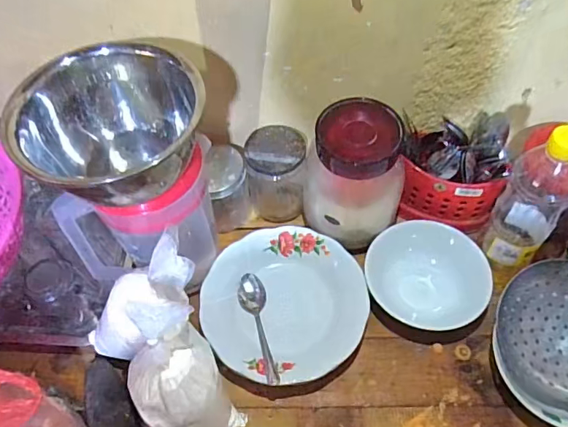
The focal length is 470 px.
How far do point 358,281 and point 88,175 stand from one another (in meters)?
0.343

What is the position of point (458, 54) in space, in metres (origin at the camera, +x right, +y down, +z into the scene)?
(0.207, -0.189, 0.563)

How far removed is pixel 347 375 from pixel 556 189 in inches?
12.71

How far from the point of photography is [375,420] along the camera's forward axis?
558mm

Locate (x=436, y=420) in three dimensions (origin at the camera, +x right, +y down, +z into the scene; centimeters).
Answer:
(17.9, 24.1, 55.3)

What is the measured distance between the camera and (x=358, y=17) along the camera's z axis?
52.8cm

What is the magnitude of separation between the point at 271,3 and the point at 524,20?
28.0 cm

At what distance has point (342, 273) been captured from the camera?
0.619 metres

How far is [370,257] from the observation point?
0.620m

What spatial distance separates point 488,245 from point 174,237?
390 millimetres

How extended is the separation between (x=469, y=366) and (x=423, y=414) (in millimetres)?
86

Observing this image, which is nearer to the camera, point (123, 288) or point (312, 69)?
point (123, 288)

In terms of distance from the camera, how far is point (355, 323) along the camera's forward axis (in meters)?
0.576

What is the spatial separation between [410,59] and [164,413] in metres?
0.484

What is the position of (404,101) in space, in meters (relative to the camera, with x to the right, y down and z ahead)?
(0.159, -0.147, 0.622)

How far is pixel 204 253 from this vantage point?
2.006 ft

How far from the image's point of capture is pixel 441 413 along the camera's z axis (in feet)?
1.830

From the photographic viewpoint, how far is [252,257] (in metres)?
0.645

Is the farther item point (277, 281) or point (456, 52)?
point (277, 281)

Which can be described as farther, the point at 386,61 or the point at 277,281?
the point at 277,281

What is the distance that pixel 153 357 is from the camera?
471mm
